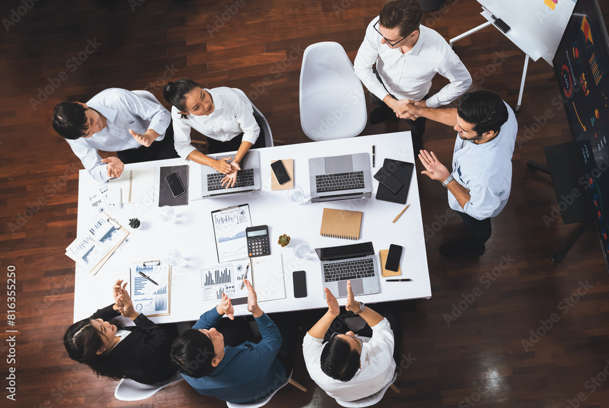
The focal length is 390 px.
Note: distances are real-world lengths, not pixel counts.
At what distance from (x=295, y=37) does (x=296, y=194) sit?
2050 mm

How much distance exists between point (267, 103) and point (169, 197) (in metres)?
1.56

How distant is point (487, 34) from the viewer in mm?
3728

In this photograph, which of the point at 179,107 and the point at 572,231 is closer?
the point at 179,107

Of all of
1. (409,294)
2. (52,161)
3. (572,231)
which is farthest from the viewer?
(52,161)

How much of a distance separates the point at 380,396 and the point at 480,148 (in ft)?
5.07

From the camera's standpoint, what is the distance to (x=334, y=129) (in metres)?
3.18

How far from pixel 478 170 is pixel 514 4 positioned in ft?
4.81

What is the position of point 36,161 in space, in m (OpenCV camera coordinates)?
(-2.67, -0.43, 3.91)

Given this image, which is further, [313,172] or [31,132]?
[31,132]

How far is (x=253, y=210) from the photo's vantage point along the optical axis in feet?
8.89

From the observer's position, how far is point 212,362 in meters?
2.22

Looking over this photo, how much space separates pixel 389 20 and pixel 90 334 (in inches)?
101

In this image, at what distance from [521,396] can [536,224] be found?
4.47 ft

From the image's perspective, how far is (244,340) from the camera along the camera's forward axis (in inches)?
107

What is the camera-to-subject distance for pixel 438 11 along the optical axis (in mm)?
3836

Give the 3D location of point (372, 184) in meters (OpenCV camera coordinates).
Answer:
(0.46, -0.13, 2.64)

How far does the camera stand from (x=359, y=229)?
257 cm

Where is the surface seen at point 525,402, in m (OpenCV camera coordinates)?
(1.68, 1.51, 2.98)

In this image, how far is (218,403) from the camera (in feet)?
10.6

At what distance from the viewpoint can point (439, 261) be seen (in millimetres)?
3316

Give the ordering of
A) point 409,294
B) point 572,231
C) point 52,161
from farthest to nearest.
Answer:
point 52,161, point 572,231, point 409,294

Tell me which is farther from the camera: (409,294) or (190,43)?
(190,43)
